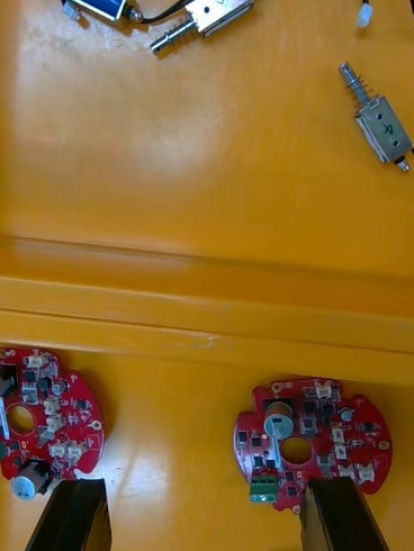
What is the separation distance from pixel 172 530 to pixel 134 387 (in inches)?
4.15

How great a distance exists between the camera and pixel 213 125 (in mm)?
231

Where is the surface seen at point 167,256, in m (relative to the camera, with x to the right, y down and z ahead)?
(-0.022, -0.010, 0.241)

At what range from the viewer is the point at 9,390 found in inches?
10.05

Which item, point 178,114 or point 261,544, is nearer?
point 178,114

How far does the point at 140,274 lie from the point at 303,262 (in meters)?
0.092

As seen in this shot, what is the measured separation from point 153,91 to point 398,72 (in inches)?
4.87

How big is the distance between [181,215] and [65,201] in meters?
0.064

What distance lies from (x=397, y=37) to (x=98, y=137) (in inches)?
6.24

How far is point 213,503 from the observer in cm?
28.0

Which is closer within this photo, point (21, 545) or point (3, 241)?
point (3, 241)

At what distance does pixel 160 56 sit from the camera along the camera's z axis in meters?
0.225

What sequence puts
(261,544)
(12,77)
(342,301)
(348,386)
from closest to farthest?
(342,301), (12,77), (348,386), (261,544)

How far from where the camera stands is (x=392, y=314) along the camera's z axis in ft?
0.614

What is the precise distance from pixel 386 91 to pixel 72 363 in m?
0.227

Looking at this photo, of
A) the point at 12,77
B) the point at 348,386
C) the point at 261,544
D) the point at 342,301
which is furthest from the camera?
the point at 261,544

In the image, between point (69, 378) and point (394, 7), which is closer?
point (394, 7)

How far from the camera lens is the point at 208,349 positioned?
0.189 meters

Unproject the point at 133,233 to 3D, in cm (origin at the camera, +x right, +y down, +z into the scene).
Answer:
(-4.1, -2.3, 24.5)

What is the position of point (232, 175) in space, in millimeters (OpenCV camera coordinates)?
(13, -53, 236)

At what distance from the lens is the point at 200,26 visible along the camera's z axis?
0.678 feet

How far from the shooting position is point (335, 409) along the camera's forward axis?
24.9 cm

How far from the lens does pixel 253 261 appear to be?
0.800 ft
